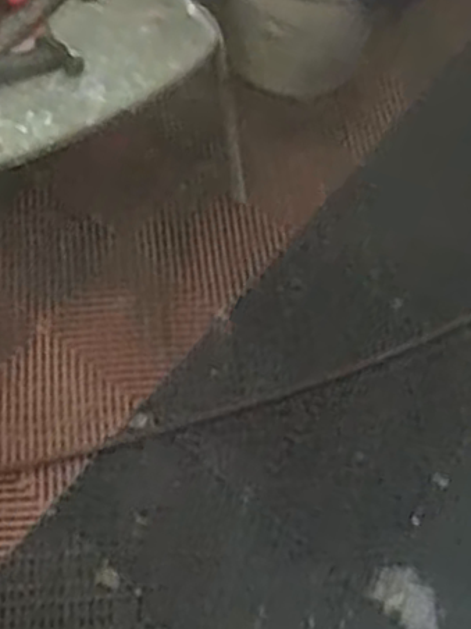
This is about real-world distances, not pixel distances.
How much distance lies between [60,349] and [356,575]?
0.538 m

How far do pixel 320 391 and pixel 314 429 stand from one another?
0.059 metres

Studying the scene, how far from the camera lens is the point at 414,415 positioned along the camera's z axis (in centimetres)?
150.6

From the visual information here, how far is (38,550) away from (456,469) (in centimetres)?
62.4

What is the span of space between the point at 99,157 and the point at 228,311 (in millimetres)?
339

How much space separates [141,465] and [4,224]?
0.450 metres

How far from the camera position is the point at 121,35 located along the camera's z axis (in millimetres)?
1307

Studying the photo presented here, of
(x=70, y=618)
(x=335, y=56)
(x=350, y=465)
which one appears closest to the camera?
(x=70, y=618)

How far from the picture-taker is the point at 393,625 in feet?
4.440

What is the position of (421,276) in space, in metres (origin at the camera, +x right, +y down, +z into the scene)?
(0.302, -0.064, 1.577)

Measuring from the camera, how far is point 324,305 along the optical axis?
1551mm

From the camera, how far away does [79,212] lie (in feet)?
5.074

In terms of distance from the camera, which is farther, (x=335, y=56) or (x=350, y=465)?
(x=335, y=56)

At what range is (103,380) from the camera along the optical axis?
1.454 metres

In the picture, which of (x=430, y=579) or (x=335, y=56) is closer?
(x=430, y=579)

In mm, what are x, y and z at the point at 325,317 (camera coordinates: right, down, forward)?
(144, 4, 1543)

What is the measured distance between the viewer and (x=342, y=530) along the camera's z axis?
141.2 cm

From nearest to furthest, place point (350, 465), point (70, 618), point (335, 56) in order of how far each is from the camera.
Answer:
1. point (70, 618)
2. point (350, 465)
3. point (335, 56)

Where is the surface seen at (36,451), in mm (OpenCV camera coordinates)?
(-294, 201, 1411)

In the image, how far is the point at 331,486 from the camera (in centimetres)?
143.9

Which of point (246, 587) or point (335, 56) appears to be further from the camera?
point (335, 56)

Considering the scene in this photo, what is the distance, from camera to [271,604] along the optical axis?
135.6 centimetres

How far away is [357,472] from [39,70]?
2.439 feet
